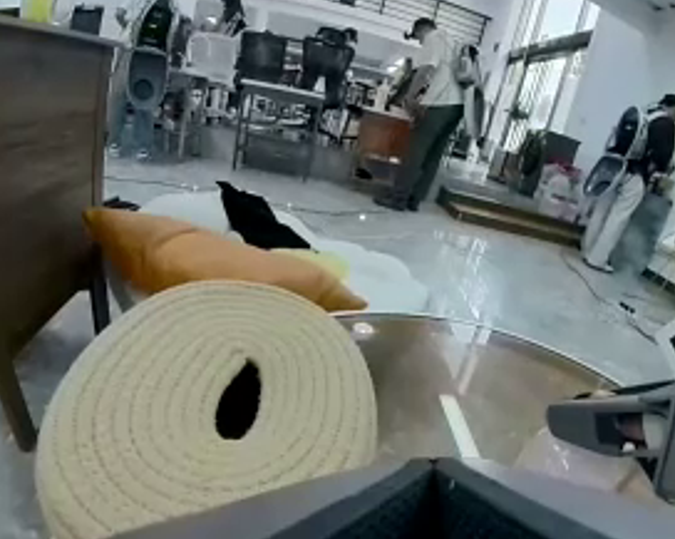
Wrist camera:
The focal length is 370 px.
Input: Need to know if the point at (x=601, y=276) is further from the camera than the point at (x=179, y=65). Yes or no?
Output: No
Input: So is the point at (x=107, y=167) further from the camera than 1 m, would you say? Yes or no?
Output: Yes
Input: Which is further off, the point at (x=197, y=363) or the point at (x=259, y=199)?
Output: point at (x=259, y=199)
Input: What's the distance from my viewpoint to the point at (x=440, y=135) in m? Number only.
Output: 2.75
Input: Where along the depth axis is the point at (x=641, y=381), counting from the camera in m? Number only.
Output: 1.20
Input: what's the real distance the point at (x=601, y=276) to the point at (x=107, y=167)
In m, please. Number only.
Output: 3.85
